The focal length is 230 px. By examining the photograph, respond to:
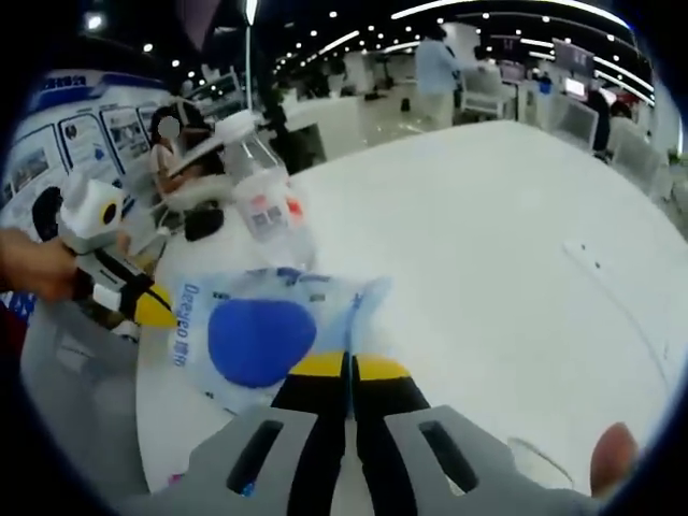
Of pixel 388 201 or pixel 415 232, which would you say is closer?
pixel 415 232

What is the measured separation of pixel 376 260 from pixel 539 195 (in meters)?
0.296

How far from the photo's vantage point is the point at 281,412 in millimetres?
57

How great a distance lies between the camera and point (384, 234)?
0.877 ft

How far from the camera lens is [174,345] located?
0.172m

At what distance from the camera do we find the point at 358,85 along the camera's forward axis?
12.602 ft

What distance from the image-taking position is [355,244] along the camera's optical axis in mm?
265

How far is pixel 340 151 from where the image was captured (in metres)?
1.816

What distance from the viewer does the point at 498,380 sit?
0.124 m

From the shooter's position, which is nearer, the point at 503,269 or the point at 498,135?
the point at 503,269

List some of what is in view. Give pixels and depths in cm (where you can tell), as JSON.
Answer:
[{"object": "pouch", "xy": [274, 333]}, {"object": "bottle", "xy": [263, 204], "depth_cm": 17.9}]

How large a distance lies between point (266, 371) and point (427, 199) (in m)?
0.286

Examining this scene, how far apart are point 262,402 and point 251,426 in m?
0.120

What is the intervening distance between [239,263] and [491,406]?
12.66 inches

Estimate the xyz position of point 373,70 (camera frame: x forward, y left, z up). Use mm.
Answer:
(3592, -510, 3806)

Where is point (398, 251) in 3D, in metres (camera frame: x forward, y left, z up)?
(0.243, -0.053, 0.003)

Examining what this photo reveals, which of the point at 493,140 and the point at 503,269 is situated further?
the point at 493,140

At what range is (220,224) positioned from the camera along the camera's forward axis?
0.381 meters
